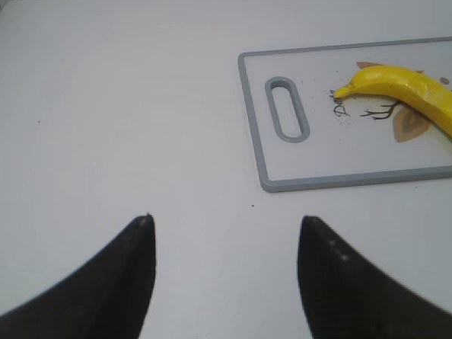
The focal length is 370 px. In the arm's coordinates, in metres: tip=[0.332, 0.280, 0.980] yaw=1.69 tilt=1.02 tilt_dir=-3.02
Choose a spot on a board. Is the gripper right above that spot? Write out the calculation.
Board: at (339, 179)
Spot straight below the gripper: below the image
Gap right in the image ≈ 0.122 m
Gap up in the image ≈ 0.167 m
Image right, in the arm's axes = (cos(yaw), sin(yaw)) = (cos(1.69), sin(1.69)) = (-0.119, 0.993)
Image up, in the arm's axes = (-sin(yaw), cos(yaw)) = (-0.993, -0.119)
Move = gap right · image right + gap up · image up = 0.122 · (-0.119, 0.993) + 0.167 · (-0.993, -0.119) = (-0.180, 0.101) m
New position = tip + move = (0.332, 0.280) + (-0.180, 0.101) = (0.152, 0.381) m
Distance to move = √((-0.180)² + 0.101²) = 0.206 m
Lined up (within 0.02 m)? 0.206 ≥ 0.02, so no
